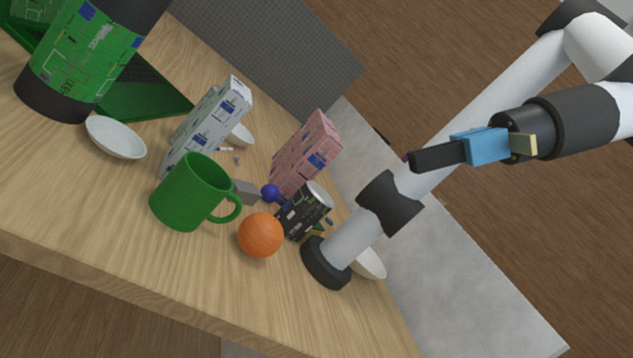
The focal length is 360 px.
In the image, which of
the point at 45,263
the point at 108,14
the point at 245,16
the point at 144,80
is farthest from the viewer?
the point at 245,16

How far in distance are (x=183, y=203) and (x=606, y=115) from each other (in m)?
0.486

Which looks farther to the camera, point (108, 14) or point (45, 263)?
point (108, 14)

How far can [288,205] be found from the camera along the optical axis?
70.3cm

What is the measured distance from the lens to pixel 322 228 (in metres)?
0.788

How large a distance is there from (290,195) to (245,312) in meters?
0.367

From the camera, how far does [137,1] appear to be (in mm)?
424

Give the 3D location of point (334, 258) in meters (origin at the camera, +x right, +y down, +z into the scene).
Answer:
(0.034, 0.149, 0.683)

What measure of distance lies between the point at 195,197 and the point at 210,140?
0.105 metres

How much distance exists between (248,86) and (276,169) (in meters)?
0.778

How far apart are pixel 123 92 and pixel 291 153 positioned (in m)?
0.380

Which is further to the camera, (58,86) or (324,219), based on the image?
(324,219)

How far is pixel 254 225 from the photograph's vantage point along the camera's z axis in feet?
1.779

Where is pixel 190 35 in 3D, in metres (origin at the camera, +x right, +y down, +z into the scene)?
(-0.504, -0.576, 1.460)

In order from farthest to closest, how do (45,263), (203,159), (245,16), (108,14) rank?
(245,16) > (203,159) > (108,14) > (45,263)

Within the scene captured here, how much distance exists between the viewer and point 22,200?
349 millimetres

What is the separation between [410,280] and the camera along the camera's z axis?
917mm

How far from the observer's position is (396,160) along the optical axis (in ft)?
3.988

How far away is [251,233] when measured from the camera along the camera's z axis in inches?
21.18

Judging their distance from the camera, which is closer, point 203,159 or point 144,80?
point 203,159

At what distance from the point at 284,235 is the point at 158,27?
90.3 centimetres

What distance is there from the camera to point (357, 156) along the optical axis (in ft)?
4.597

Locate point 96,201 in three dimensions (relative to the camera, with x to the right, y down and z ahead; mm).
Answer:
(-253, 25, 419)
